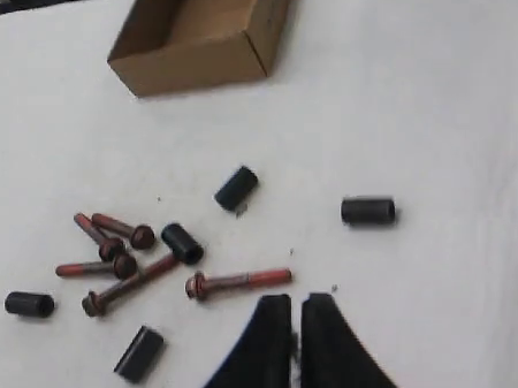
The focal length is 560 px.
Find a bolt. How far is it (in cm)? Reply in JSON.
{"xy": [240, 279], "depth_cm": 39.5}
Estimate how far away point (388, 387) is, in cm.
8.4
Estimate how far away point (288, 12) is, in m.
0.57
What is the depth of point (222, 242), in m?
0.43
